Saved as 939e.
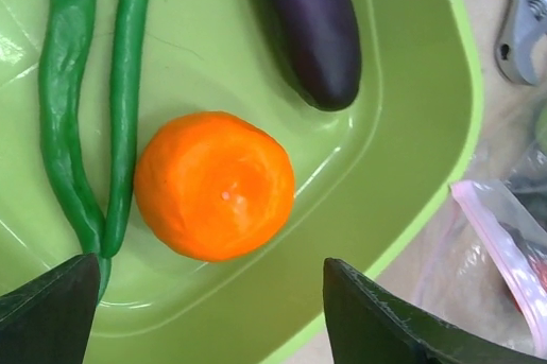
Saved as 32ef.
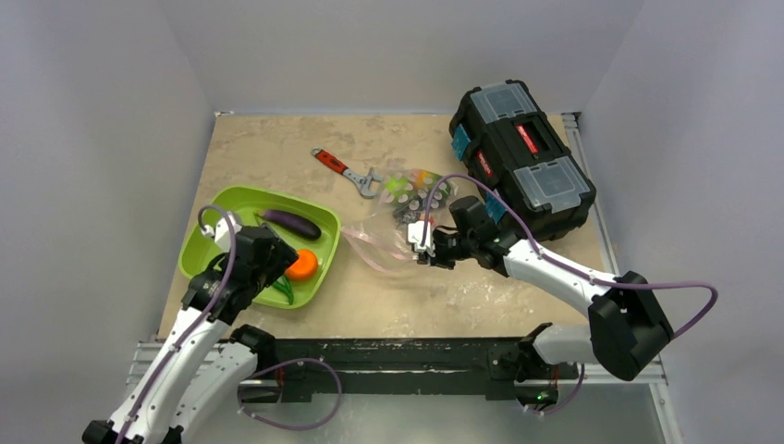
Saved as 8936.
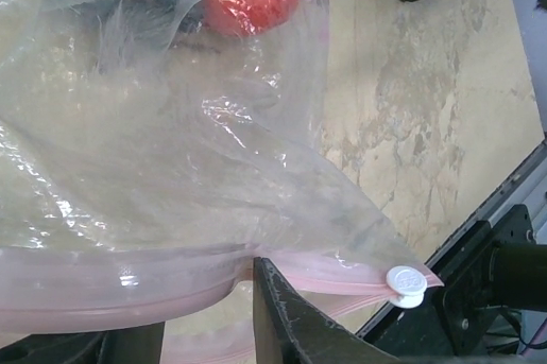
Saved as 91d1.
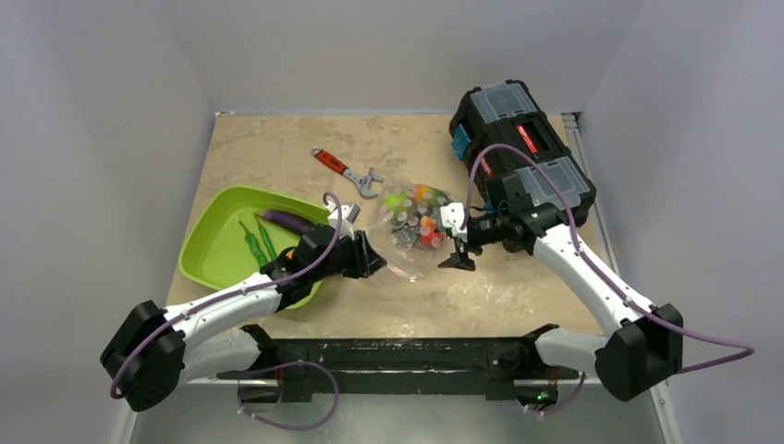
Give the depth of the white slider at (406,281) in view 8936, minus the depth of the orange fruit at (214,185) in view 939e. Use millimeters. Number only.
-32
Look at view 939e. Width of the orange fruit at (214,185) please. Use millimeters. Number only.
82
